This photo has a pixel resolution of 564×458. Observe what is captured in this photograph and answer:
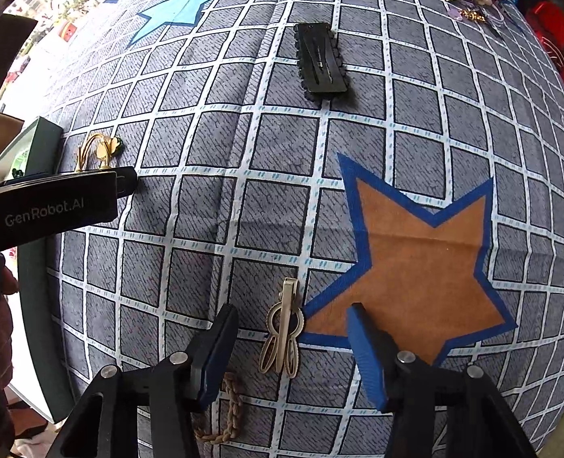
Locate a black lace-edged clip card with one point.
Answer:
[321, 60]

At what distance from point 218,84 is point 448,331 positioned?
0.688 feet

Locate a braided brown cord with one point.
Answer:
(233,412)

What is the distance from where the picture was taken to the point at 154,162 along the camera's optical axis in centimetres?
14.2

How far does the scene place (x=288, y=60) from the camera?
141 mm

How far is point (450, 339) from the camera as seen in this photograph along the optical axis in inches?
4.34

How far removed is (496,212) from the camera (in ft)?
0.377

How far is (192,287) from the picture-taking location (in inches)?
5.13

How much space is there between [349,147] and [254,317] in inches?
4.12

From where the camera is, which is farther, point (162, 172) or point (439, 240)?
point (162, 172)

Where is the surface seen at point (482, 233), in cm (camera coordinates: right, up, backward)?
(12.2, 0.0, -11.5)

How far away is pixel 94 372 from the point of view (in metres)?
0.132

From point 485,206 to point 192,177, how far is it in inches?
7.07

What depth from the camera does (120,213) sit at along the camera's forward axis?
140mm

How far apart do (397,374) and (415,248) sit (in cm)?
7.3

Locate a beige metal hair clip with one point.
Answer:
[285,327]

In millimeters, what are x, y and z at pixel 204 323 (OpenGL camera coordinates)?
(-44, -52, -127)

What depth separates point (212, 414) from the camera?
119mm

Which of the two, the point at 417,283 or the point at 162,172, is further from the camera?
the point at 162,172
